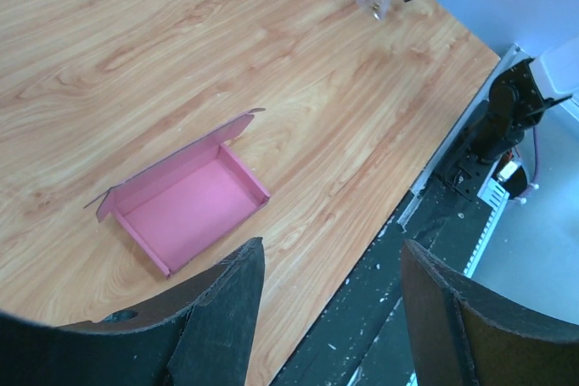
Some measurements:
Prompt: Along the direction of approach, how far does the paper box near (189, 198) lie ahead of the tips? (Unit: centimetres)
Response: approx. 16.4 centimetres

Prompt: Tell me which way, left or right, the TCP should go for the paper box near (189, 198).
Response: left

